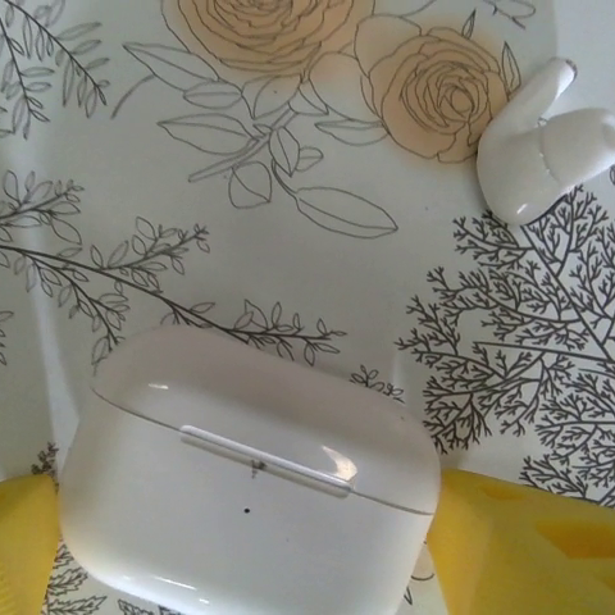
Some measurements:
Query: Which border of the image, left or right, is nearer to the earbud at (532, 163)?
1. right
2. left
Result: 1.
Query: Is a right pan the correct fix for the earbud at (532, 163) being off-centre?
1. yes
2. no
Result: 1.
